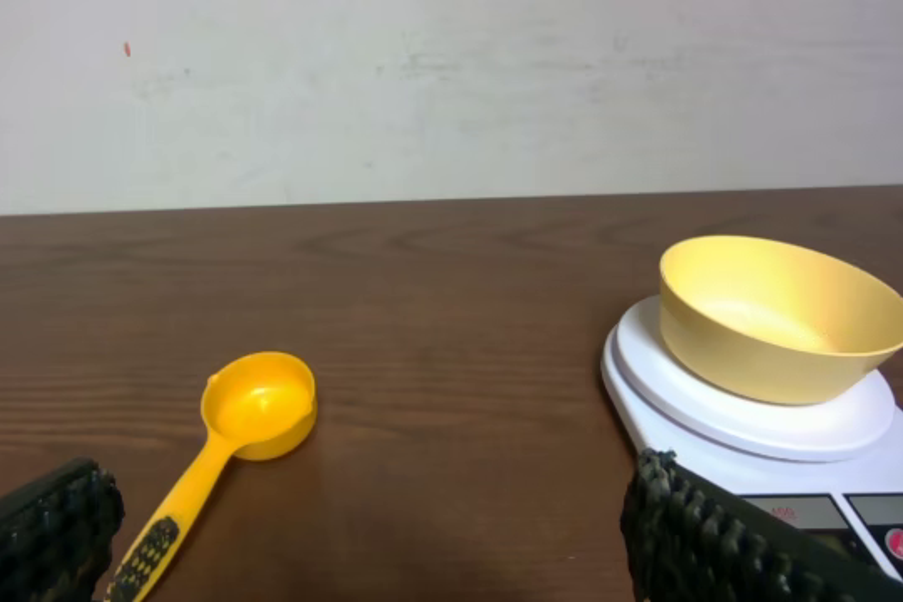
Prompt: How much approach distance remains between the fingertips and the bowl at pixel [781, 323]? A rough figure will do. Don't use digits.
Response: twenty-two centimetres

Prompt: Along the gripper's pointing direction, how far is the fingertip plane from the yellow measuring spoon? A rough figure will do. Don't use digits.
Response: nineteen centimetres

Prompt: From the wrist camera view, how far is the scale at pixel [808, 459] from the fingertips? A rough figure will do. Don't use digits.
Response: twenty-eight centimetres

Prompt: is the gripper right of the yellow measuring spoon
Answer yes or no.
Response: yes

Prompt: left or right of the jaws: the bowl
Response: right

